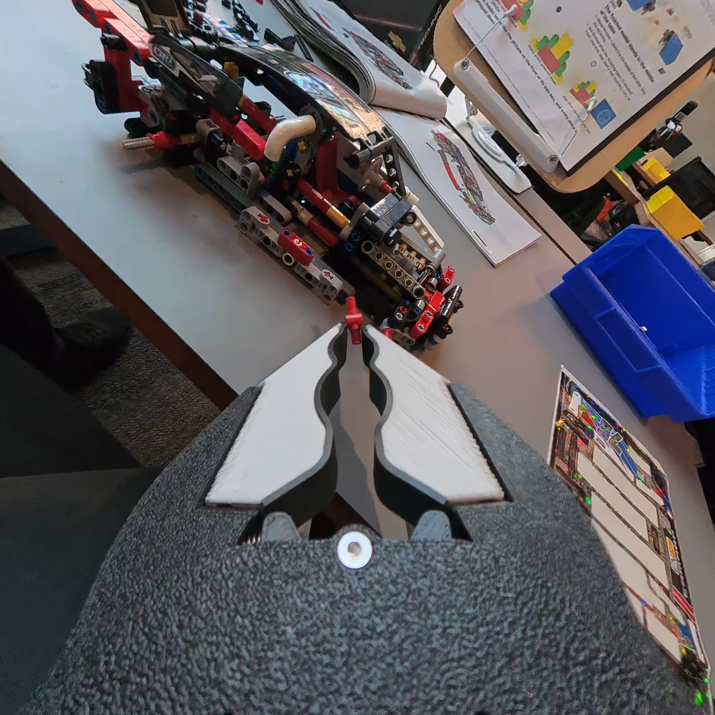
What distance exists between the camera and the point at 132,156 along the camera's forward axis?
0.551 ft

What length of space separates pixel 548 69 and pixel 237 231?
21.61 inches

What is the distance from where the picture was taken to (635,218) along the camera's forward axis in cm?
152.0

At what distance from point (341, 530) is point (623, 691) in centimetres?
12.5

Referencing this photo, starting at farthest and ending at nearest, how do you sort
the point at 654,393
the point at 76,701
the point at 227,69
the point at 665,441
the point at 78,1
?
1. the point at 665,441
2. the point at 654,393
3. the point at 227,69
4. the point at 78,1
5. the point at 76,701

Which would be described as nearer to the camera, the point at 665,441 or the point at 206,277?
the point at 206,277

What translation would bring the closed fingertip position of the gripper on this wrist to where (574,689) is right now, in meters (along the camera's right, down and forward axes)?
(0.028, 0.056, -0.115)

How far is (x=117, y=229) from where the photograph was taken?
5.69 inches

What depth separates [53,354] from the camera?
1.722ft

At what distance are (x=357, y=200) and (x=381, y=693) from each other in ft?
0.754

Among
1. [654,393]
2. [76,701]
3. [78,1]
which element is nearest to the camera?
[76,701]

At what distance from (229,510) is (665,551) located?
36.0 centimetres

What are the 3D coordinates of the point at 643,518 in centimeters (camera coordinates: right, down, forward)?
(24.1, 13.6, 25.3)

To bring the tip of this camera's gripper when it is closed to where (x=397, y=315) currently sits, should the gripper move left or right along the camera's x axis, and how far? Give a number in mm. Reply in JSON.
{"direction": "right", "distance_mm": 24}

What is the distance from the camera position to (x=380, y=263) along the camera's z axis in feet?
0.601

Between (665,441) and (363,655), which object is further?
(665,441)

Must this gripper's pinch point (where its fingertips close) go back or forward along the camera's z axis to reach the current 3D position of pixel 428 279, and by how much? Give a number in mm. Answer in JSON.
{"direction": "forward", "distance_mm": 56}

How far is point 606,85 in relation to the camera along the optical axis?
0.430 metres

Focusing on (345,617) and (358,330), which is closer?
(345,617)

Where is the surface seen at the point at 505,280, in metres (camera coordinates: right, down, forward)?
(0.169, -0.088, 0.343)

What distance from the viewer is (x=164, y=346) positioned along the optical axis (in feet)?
0.493

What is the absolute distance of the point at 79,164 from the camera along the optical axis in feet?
0.491

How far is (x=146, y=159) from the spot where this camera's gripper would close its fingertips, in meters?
0.157

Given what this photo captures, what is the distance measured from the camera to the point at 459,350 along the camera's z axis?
238 mm

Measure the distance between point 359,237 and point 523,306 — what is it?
24.9 centimetres

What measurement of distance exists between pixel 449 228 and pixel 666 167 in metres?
5.581

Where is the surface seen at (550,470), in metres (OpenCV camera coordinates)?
(0.045, 0.026, 0.070)
